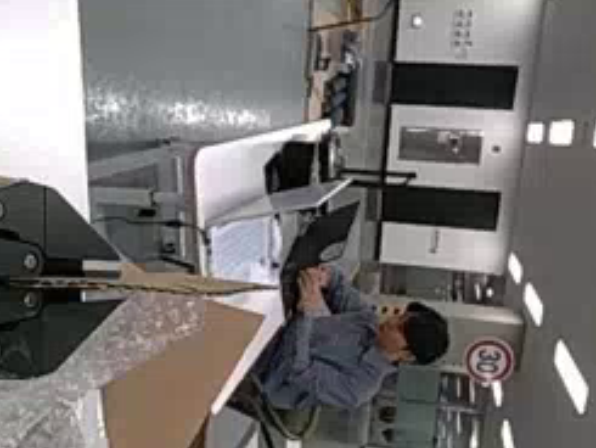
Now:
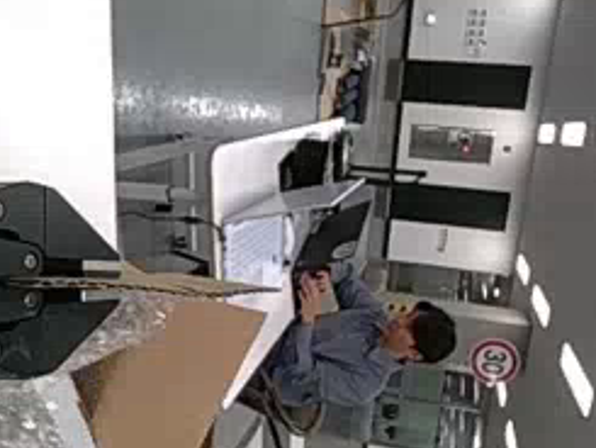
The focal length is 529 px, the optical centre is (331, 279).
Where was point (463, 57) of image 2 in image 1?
[451, 58]
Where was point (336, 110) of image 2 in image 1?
[325, 113]
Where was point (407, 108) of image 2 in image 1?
[396, 110]
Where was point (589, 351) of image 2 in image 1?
[583, 349]
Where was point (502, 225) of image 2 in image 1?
[493, 225]
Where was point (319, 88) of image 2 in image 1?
[307, 92]
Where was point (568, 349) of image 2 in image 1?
[561, 347]
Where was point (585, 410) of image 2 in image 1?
[580, 407]
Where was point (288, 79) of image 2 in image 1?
[275, 83]
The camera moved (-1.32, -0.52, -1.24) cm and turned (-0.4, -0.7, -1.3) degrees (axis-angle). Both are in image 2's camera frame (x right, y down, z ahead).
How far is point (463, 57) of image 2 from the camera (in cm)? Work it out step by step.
In image 1: (451, 58)
Lens distortion: small
Without the rotation = (451, 58) rotated by (0.4, 0.7, 1.3) degrees = (463, 56)
Disparity in y = 56 - 57 = -1 px, too small to triangulate
Estimated depth ≈ 911.0 cm
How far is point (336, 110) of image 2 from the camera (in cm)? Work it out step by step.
In image 1: (325, 113)
Lens distortion: small
Without the rotation = (325, 113) rotated by (0.4, 0.7, 1.3) degrees = (335, 109)
Disparity in x = 335 - 336 = -1 px, too small to triangulate
Estimated depth ≈ 477.8 cm
